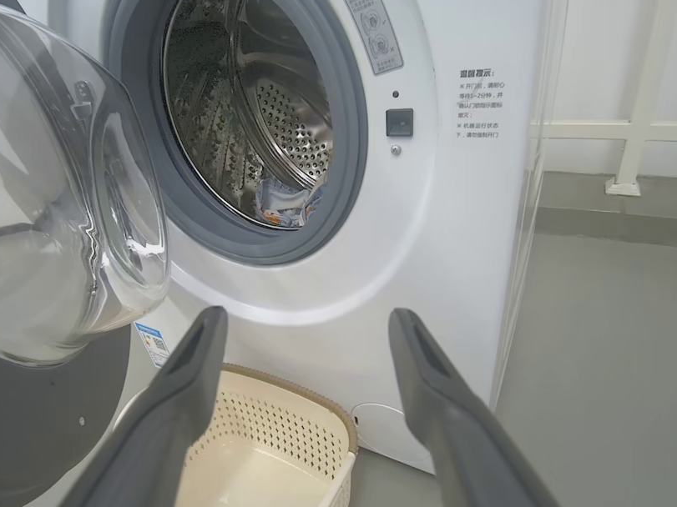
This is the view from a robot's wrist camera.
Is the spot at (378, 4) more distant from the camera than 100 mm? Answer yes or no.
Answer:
Yes
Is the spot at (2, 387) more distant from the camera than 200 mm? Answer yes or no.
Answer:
Yes
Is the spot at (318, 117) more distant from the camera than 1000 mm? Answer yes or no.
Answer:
No
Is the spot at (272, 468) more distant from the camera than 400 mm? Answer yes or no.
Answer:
Yes
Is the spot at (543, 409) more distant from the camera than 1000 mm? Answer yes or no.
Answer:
No
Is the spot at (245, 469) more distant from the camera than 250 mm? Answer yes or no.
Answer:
Yes
